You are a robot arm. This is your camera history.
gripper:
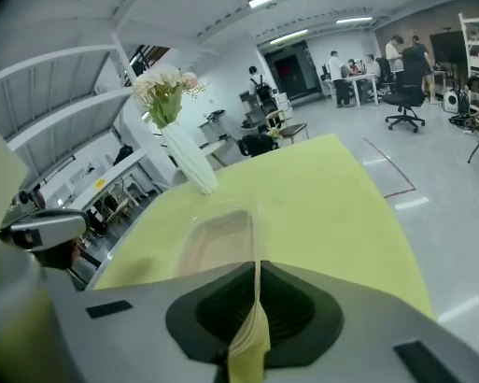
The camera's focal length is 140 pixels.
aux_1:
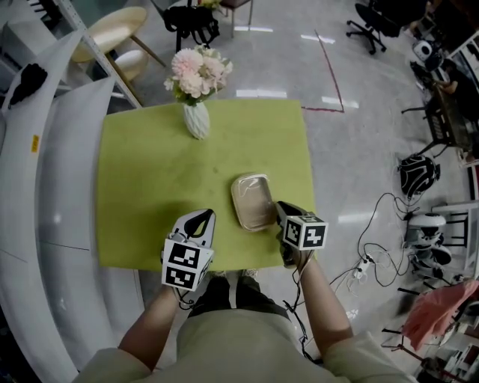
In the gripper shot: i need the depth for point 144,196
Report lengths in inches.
142.2 inches

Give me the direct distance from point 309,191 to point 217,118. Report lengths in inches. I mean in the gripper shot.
168.6 inches

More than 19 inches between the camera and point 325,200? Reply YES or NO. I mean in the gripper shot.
NO

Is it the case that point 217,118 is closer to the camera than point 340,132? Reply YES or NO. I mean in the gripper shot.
NO

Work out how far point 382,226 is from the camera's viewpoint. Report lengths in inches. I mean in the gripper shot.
4.7 inches

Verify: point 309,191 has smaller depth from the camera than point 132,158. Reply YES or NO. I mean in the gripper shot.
YES

